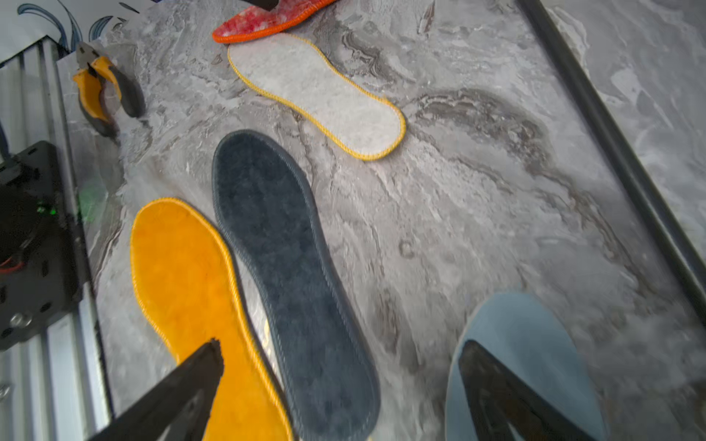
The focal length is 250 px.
Which is nearer to us in this shot, pixel [541, 331] or pixel [127, 294]? -> Closer: pixel [541, 331]
How much further away from here is pixel [257, 132] than pixel [624, 374]? Measure in meters. -> Roughly 0.094 m farther from the camera.
Say whether pixel [140, 95] is located less than 0.6 m from the camera that shot this. (Y/N) -> Y
Camera distance of pixel [481, 240]? Measure in meters. -> About 0.185 m from the camera.
Depth to pixel [59, 367], please. Measure in meters. -> The depth is 0.193 m.
I'm wondering how far pixel [624, 374] is from pixel [481, 240]. Measure in meters. -> approx 0.105 m
